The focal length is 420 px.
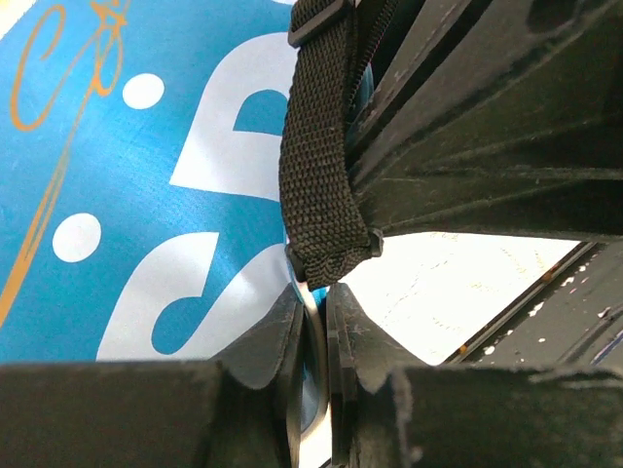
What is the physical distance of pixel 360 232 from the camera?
9.9cm

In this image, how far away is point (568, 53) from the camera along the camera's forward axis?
67 millimetres

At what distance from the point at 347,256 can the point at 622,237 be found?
2.51 inches

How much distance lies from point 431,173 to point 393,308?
18.8cm

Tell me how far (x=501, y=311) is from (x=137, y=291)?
23.7cm

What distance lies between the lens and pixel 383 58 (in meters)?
0.107

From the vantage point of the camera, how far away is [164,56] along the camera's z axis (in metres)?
0.209

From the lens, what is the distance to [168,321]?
150mm

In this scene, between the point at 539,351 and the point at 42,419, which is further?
the point at 539,351

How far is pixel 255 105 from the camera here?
7.41 inches

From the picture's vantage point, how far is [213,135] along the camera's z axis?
186 millimetres

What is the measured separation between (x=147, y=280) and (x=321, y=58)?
0.103 meters

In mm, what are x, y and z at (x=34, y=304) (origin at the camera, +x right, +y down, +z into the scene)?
(-109, 28, 167)

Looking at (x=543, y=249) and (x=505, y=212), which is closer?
(x=505, y=212)

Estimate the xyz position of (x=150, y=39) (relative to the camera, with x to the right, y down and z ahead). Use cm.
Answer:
(-8.1, -9.8, 21.3)

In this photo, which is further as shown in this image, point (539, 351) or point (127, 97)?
point (539, 351)

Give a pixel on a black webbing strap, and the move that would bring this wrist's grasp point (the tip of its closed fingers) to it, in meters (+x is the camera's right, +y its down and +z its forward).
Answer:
(316, 166), offset (-0.002, -0.036, -0.050)

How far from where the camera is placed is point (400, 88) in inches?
3.40
